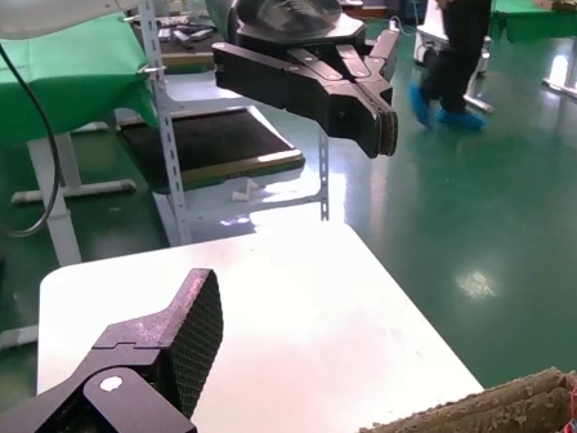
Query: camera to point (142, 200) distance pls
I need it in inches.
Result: Approximately 99.8 in.
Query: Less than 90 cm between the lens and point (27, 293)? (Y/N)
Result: N.
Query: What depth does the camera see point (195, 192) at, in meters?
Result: Approximately 1.871 m.
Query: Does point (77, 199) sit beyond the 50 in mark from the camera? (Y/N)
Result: Y.
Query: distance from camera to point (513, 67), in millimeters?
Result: Approximately 4215 mm.
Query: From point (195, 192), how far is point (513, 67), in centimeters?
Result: Approximately 328.4 cm.
